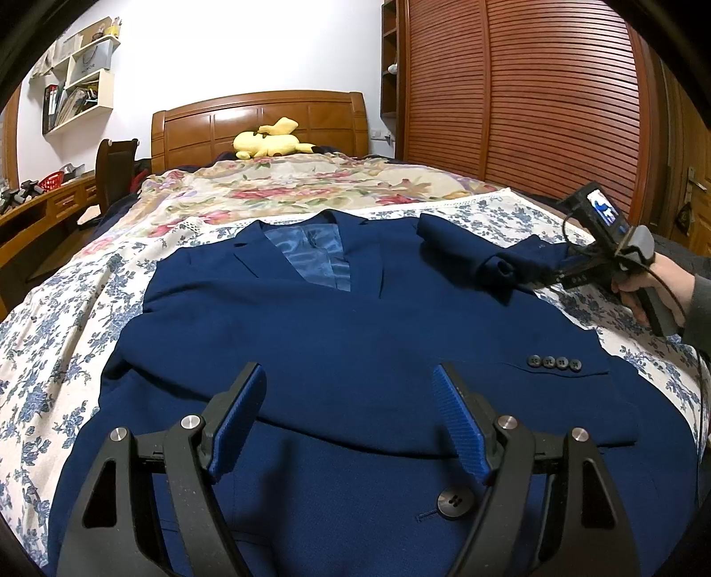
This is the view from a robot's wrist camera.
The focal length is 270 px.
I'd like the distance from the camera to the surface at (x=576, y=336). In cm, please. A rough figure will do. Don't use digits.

twenty centimetres

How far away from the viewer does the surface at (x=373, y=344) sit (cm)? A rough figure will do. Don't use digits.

twenty centimetres

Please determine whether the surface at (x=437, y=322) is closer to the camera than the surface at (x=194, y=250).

yes

